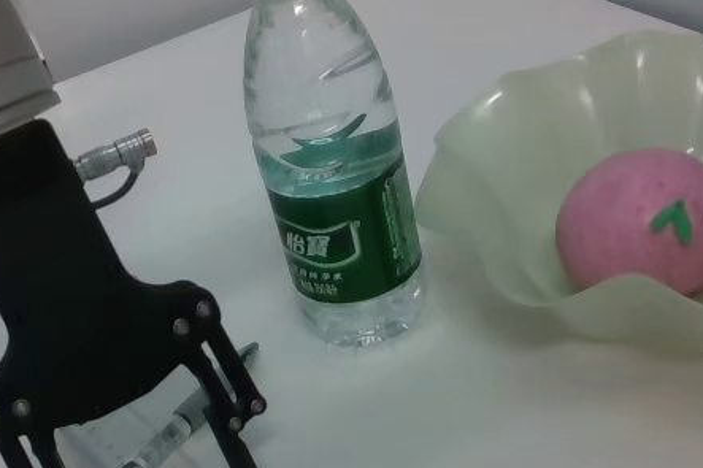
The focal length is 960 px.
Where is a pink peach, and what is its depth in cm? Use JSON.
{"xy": [646, 224], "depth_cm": 37.2}
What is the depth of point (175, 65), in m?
0.77
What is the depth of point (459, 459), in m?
0.37
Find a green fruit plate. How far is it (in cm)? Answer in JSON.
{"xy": [487, 164], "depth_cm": 45.6}
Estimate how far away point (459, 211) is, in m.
0.42
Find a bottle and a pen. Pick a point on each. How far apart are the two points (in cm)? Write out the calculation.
Bottle: at (337, 210), depth ≈ 38.4 cm
Pen: at (140, 464), depth ≈ 39.4 cm
Gap across the image ≈ 13.0 cm
Depth gap = 39.4 - 38.4 = 1.0 cm
Distance = √(gap across the image² + depth gap²) = √(13.0² + 1.0²) = 13.0 cm
